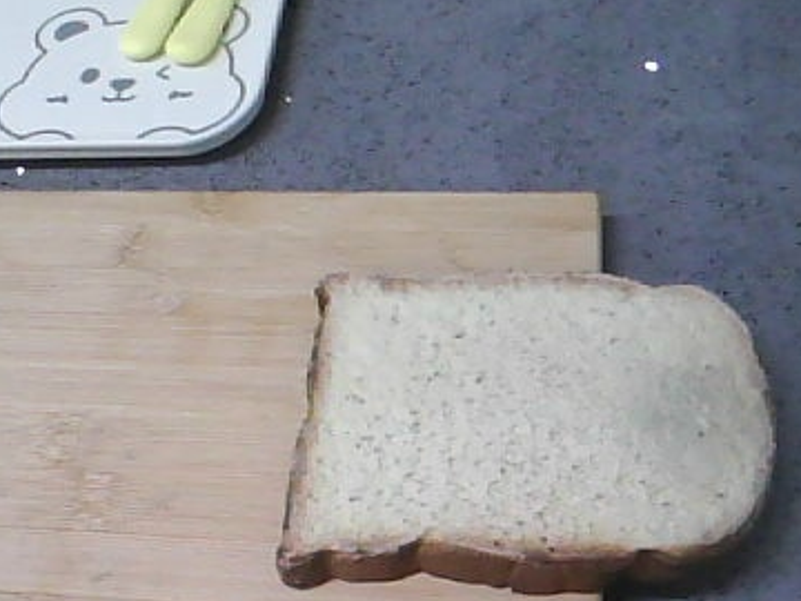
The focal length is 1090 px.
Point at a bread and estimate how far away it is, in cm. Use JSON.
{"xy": [564, 432], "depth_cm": 32.4}
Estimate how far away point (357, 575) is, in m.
0.32
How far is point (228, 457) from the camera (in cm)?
35.8
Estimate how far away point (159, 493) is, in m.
0.35
